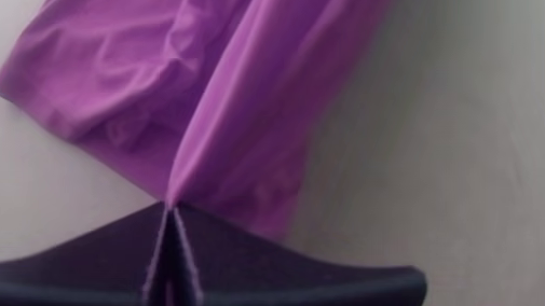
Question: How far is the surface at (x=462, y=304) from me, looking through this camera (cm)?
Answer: 18.7 cm

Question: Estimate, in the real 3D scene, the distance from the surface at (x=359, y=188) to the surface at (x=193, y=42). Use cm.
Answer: 12.1 cm

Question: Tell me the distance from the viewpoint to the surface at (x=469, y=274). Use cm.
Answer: 18.8 cm

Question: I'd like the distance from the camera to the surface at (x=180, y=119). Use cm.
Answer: 20.9 cm

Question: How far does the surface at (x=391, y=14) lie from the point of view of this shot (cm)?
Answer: 20.4 cm

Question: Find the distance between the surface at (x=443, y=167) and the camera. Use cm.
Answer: 19.5 cm

